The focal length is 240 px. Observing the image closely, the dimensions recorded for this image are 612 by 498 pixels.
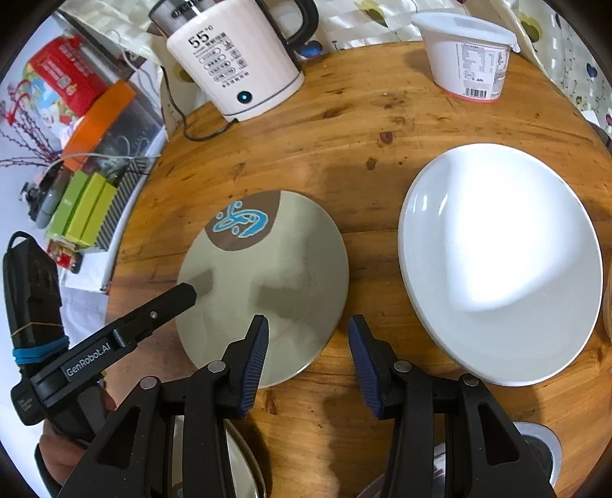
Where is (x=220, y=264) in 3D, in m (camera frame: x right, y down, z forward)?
(-0.071, 0.003, 0.189)

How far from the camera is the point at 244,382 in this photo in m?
0.07

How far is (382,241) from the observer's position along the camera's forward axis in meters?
0.15

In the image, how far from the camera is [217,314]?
17.4cm

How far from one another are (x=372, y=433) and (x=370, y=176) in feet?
0.60

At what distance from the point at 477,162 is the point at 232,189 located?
222 millimetres

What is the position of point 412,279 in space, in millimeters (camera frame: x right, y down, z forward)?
(39, 7, 80)

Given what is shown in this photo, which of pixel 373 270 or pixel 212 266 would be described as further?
pixel 212 266

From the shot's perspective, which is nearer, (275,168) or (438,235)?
(438,235)

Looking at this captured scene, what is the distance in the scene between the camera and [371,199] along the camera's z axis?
166 millimetres

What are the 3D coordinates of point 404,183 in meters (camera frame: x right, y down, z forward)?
(0.075, -0.058, 0.161)

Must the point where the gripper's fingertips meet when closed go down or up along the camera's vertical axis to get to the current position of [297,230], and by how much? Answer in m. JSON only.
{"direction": "up", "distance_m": 0.058}

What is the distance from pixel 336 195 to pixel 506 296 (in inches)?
5.58

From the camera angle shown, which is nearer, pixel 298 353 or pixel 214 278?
pixel 298 353

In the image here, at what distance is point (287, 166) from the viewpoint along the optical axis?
0.21 meters

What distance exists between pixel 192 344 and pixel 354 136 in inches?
9.02

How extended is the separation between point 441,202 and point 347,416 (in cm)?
13.0

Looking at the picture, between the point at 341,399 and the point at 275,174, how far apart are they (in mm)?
197

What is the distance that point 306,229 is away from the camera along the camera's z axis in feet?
0.53

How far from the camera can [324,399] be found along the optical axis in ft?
0.43

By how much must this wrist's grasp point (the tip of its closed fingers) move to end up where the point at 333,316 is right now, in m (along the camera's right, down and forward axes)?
(0.015, -0.005, 0.001)

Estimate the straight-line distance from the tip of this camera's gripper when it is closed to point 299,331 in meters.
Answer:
0.01

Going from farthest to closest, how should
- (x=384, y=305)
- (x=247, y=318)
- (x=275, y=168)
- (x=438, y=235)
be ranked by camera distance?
(x=275, y=168) > (x=247, y=318) > (x=384, y=305) > (x=438, y=235)

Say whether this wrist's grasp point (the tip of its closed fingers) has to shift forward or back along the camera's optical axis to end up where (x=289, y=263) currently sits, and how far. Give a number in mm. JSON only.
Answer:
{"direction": "forward", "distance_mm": 36}

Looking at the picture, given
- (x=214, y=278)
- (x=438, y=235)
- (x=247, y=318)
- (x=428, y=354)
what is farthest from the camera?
(x=214, y=278)

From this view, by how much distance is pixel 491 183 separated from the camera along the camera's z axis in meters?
0.08

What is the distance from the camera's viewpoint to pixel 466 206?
0.285ft
